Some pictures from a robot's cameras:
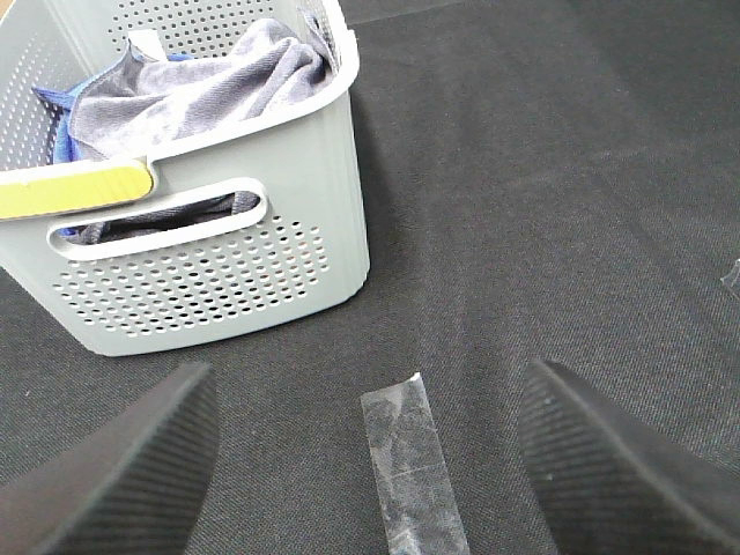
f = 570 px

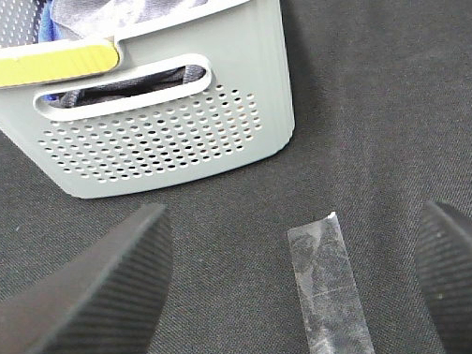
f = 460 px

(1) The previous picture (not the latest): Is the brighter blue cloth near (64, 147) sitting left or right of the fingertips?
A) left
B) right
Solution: A
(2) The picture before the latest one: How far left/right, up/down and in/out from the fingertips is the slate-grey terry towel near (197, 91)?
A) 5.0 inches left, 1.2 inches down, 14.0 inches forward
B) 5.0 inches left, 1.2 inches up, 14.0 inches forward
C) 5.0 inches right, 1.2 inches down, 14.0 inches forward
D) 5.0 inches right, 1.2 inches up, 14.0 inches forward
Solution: B
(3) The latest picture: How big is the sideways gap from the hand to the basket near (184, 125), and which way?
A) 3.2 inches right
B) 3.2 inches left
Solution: B
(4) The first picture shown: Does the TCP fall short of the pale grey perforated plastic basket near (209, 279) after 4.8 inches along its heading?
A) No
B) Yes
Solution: B
